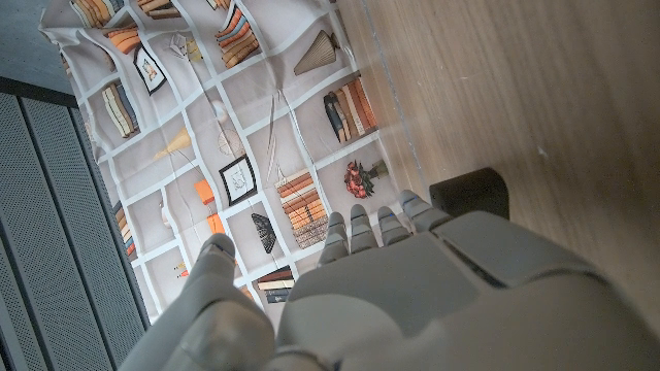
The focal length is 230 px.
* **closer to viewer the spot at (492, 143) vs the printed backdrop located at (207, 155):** spot at (492, 143)
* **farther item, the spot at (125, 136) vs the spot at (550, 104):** spot at (125, 136)
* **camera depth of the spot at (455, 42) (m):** 0.147
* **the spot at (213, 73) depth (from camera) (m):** 0.635
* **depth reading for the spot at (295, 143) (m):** 0.629
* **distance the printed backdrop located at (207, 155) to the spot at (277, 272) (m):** 0.371
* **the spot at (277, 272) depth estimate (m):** 0.649
